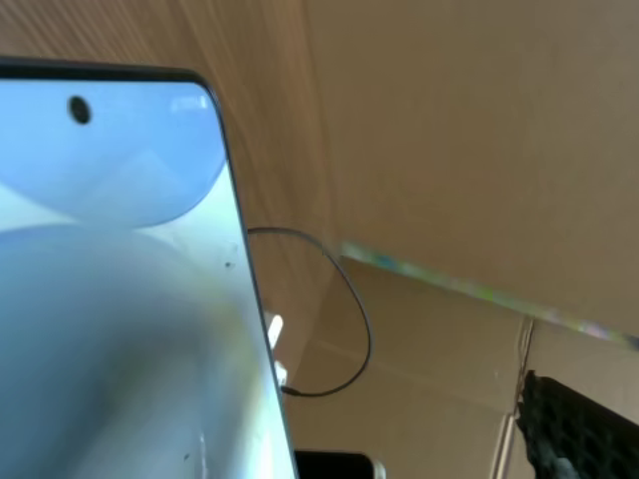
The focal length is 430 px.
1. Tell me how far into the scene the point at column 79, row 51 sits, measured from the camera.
8.0 in
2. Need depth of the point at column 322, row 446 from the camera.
34.5 in
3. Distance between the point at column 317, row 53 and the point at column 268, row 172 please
5.7 in
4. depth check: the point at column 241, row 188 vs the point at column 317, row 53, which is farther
the point at column 317, row 53
